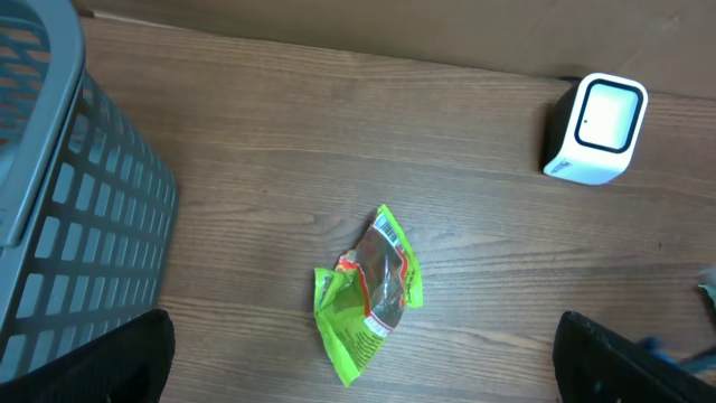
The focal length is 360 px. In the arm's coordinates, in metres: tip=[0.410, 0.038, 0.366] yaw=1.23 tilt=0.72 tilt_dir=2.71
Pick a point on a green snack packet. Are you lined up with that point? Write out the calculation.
Green snack packet: at (366, 290)
Where the gripper would land if lowered straight down: (336, 307)
Gap right in the picture: about 0.033 m
Gap up in the picture: about 0.019 m
Picture right, in the arm's axes = (cos(yaw), sin(yaw)) = (cos(1.23), sin(1.23)) = (0.334, 0.942)
Picture up, in the arm's axes = (-sin(yaw), cos(yaw)) = (-0.942, 0.334)
Move = gap right * picture right + gap up * picture up = 0.033 * (0.334, 0.942) + 0.019 * (-0.942, 0.334) = (-0.007, 0.037) m
New position = tip + move = (0.410, 0.038) + (-0.007, 0.037) = (0.403, 0.075) m
Distance to move = sqrt((-0.007)^2 + 0.037^2) = 0.038 m
Lined up (within 0.02 m)? 0.038 >= 0.02, so no
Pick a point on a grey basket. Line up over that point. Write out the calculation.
Grey basket: at (87, 186)
Where the gripper would land if lowered straight down: (336, 307)
Gap right in the picture: about -0.193 m
Gap up in the picture: about 0.091 m
Picture right, in the arm's axes = (cos(yaw), sin(yaw)) = (cos(1.23), sin(1.23)) = (0.334, 0.942)
Picture up, in the arm's axes = (-sin(yaw), cos(yaw)) = (-0.942, 0.334)
Move = gap right * picture right + gap up * picture up = -0.193 * (0.334, 0.942) + 0.091 * (-0.942, 0.334) = (-0.150, -0.151) m
New position = tip + move = (0.410, 0.038) + (-0.150, -0.151) = (0.260, -0.113) m
Distance to move = sqrt((-0.150)^2 + (-0.151)^2) = 0.213 m
Lined up before the move (within 0.02 m)? 0.213 >= 0.02, so no
